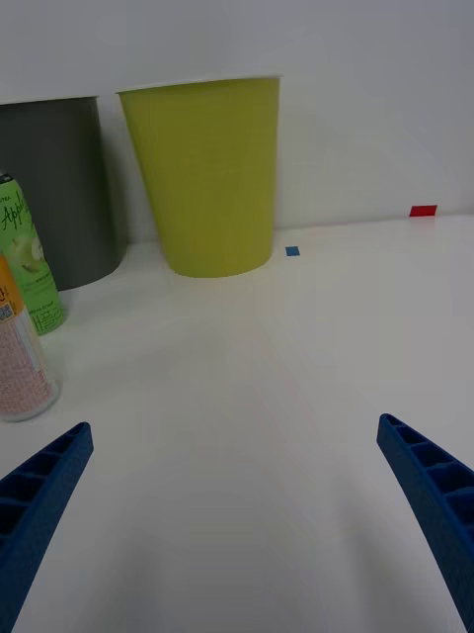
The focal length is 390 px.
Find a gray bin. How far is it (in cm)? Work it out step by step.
Location: (58, 159)
Endpoints: (41, 101), (79, 285)
Apparent size = √((79 - 41)² + (285 - 101)²) = 188 px
Physical size ≈ 22.7 cm
Distance = focal length · physical size / apparent size = 390 · 22.7 / 188 = 47.1 cm
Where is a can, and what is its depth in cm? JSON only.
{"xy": [27, 383], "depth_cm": 30.0}
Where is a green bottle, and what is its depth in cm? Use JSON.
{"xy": [19, 238], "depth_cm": 38.5}
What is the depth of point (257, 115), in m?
0.44
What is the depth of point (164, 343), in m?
0.40
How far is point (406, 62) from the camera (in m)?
0.56
